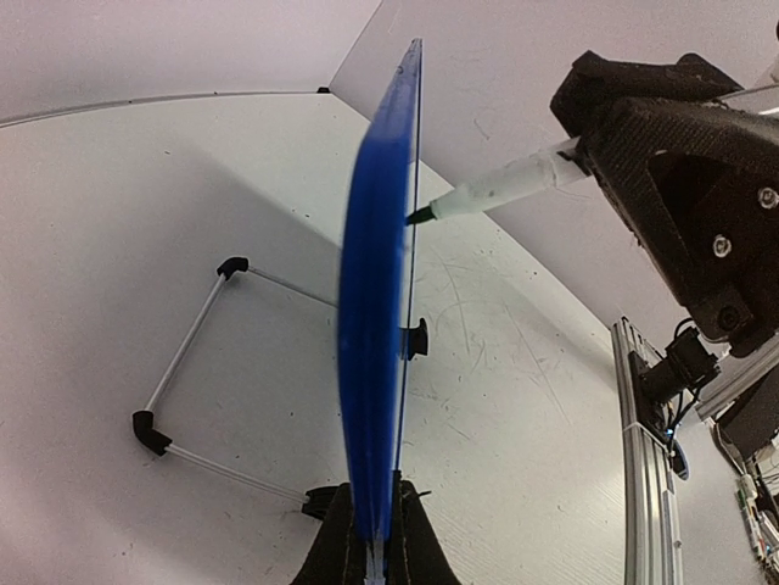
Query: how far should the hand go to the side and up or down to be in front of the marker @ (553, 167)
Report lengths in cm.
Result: right by 3.8 / up by 7.4
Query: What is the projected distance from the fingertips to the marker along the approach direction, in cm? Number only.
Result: 2.6
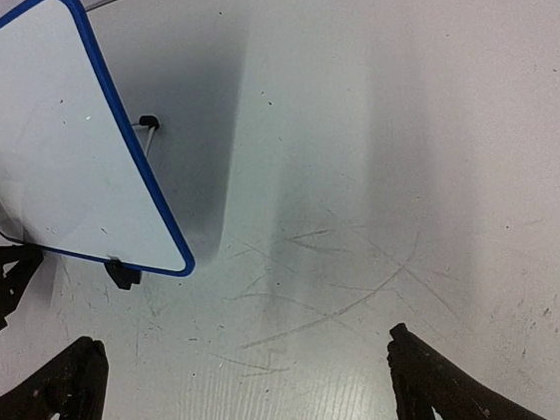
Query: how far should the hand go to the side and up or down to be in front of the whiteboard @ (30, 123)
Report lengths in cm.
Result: left by 13.9 / up by 4.0
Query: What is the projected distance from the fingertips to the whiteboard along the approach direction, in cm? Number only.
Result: 12.7
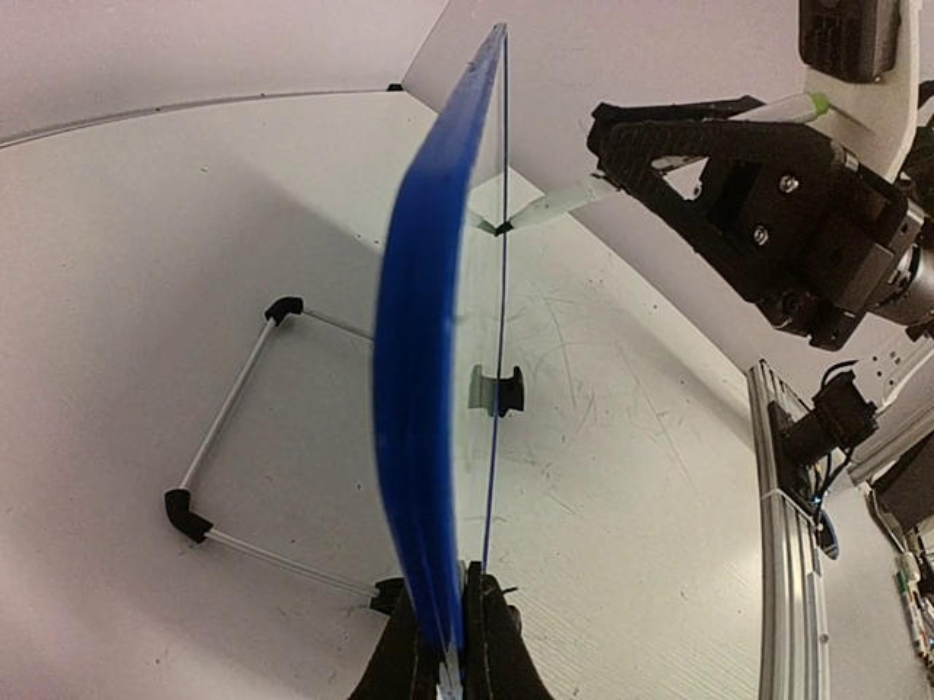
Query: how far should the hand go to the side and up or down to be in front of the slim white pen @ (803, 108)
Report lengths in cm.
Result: right by 12.7 / up by 10.5
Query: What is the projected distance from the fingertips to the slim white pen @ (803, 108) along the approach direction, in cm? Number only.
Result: 9.8
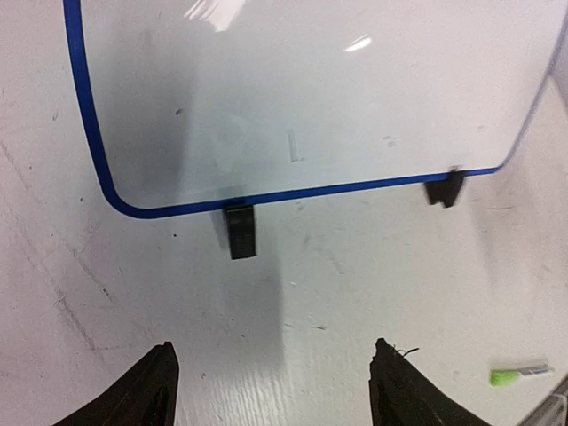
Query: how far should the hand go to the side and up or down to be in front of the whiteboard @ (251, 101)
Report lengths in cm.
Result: left by 1.1 / up by 7.6
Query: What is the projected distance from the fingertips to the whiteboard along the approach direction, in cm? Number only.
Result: 6.0
